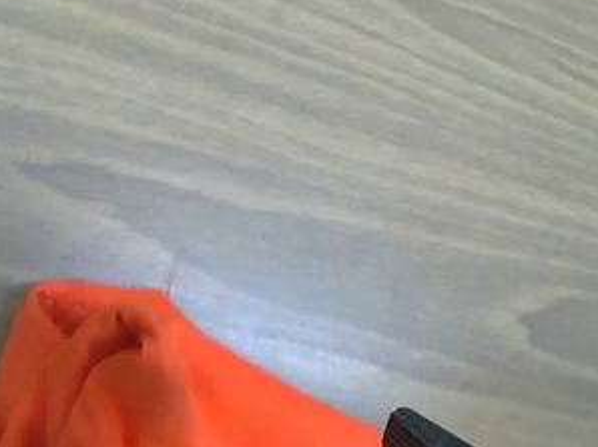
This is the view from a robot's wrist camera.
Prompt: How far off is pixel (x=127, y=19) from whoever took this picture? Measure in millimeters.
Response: 234mm

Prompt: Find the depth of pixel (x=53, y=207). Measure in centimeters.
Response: 21.8cm

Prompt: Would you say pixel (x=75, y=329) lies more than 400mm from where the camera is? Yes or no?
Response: no

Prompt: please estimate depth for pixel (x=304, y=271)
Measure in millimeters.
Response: 258mm

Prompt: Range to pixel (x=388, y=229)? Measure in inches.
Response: 10.8in

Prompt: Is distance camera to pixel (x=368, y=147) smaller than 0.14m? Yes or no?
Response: no

